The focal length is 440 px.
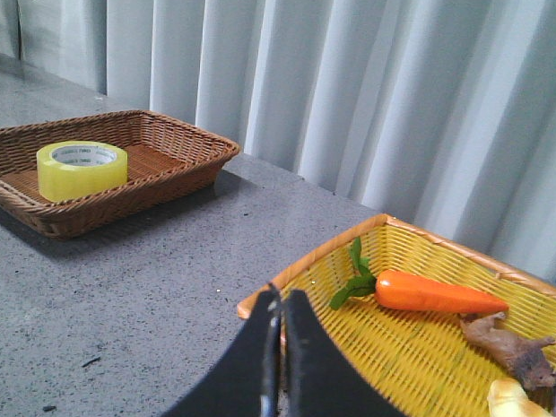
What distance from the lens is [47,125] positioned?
0.659m

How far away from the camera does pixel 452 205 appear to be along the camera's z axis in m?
0.691

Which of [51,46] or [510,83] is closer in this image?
[510,83]

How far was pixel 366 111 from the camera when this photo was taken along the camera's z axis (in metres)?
0.753

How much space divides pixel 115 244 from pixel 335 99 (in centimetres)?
43.5

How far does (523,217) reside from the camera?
2.213 feet

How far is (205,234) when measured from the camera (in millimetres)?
579

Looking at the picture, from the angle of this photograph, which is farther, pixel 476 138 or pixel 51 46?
pixel 51 46

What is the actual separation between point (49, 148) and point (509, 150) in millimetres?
639

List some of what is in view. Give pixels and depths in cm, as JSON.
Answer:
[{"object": "small brown toy animal", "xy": [514, 346], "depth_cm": 41.7}, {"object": "yellow basket", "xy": [415, 355], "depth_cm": 43.1}]

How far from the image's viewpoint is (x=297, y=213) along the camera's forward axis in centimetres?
67.3

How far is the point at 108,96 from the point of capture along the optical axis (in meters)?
1.070

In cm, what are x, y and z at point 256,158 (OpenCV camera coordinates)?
(-4.3, -9.9, 86.2)

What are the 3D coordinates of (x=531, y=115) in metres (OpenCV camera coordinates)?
(0.353, -0.130, 0.610)

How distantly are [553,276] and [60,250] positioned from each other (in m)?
0.670

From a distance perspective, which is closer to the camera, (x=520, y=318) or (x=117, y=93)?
(x=520, y=318)

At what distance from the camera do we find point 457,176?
26.49 inches

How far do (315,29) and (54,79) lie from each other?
73.5 cm
